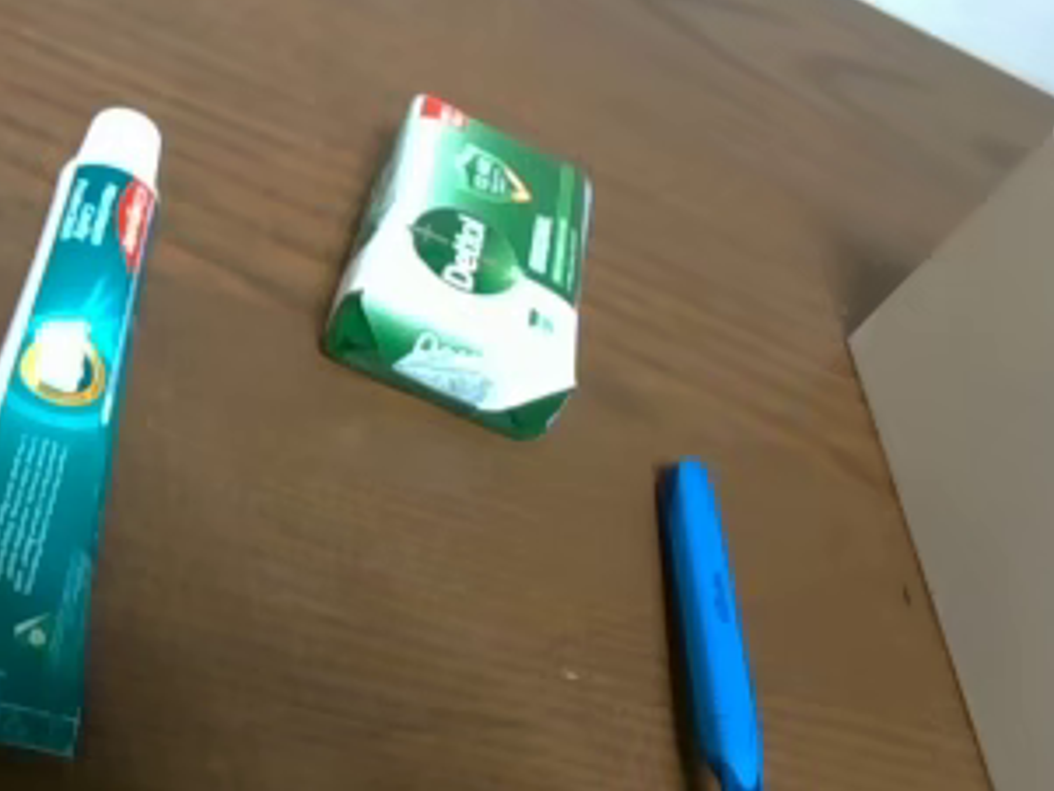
(1) Tell me if the green soap packet at column 456, row 295 would slide into a 0.07 m opening without touching the sides.
Solution: Yes.
(2) The green soap packet at column 456, row 295 is how far from the camera?
Solution: Around 0.259 m.
